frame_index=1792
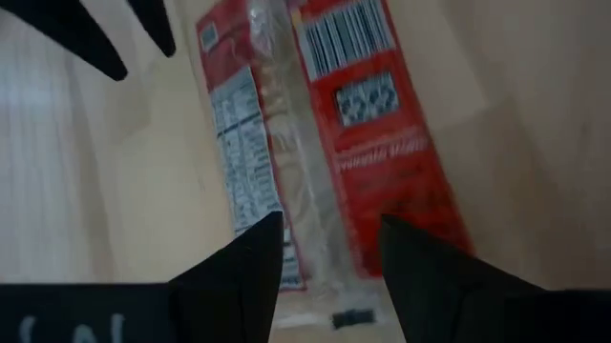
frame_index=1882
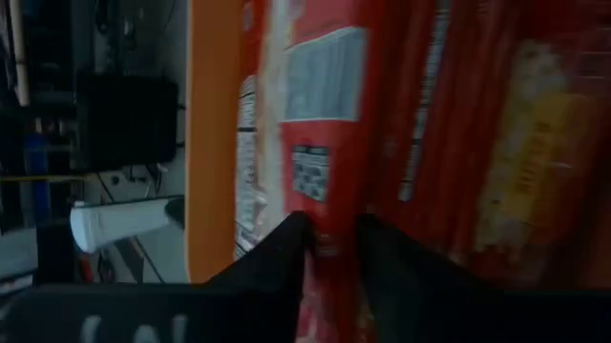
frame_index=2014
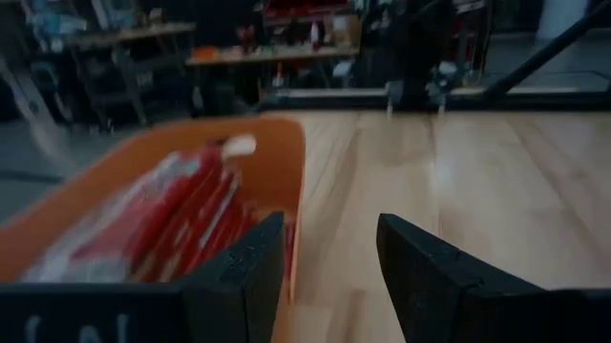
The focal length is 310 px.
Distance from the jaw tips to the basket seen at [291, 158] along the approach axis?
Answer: 24.3 cm
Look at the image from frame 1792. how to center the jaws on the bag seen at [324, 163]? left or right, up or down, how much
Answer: 0.3 cm to the left, 1.3 cm up
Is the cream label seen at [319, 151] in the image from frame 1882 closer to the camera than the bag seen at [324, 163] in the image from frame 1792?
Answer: yes
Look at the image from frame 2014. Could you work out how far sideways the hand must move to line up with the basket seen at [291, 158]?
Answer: 3.0 cm to the left
